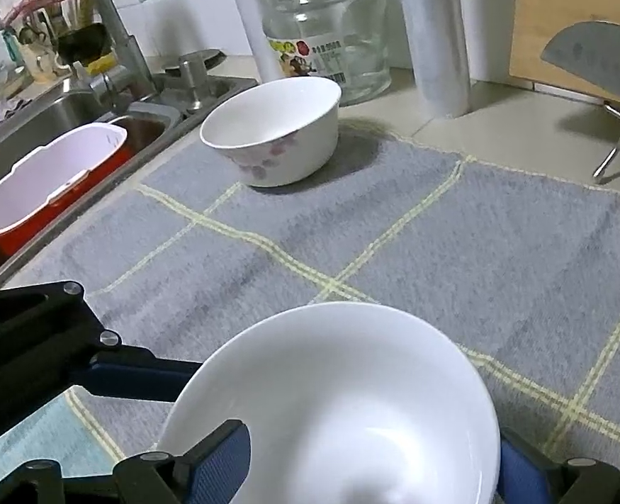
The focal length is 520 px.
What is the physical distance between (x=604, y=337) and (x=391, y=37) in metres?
0.377

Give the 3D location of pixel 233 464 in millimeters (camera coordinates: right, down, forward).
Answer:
(-20, 53, 123)

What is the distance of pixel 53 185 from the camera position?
2.081ft

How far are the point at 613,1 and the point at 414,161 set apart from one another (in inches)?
7.21

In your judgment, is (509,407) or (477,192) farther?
(477,192)

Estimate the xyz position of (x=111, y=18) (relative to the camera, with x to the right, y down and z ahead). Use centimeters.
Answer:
(-27.3, -31.8, 62.8)

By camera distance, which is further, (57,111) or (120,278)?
(57,111)

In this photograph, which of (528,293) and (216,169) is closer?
(528,293)

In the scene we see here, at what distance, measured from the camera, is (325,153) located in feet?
1.262

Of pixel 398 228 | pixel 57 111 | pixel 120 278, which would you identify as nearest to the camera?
pixel 398 228

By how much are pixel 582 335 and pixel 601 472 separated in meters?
0.170

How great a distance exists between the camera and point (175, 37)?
0.784 meters

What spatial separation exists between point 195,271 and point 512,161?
236mm

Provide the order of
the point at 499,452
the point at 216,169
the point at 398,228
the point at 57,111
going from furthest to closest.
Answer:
1. the point at 57,111
2. the point at 216,169
3. the point at 398,228
4. the point at 499,452

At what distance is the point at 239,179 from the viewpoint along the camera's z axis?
0.425 metres

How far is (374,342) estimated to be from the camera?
16.5 centimetres

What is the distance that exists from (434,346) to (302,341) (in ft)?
0.146

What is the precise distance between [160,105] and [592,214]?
1.740 feet

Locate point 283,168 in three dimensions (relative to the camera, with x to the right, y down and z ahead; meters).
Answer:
(-0.020, -0.060, 0.373)

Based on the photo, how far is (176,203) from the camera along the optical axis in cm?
42.7

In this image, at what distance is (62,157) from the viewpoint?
0.640 meters

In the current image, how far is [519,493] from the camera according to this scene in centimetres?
10.4

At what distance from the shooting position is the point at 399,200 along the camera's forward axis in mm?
349
